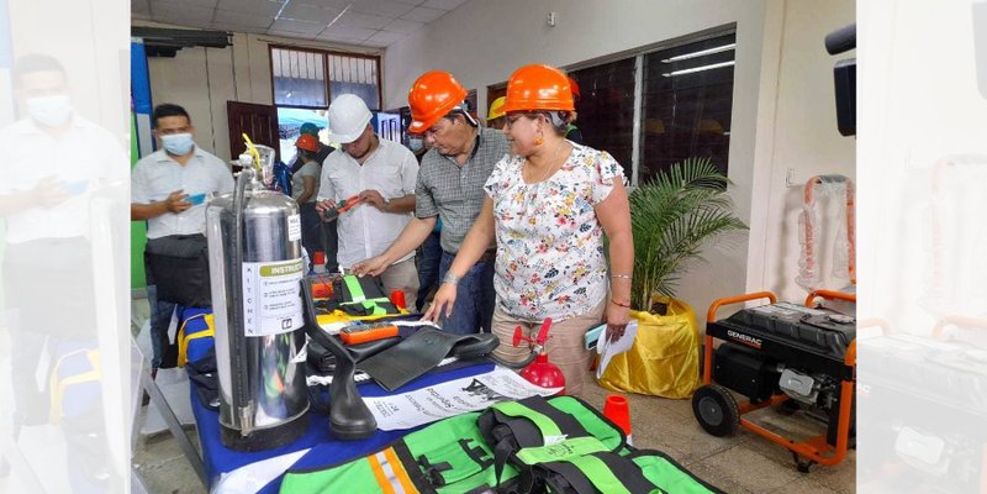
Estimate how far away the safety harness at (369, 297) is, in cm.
158.5
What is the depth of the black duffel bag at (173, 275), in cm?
195.3
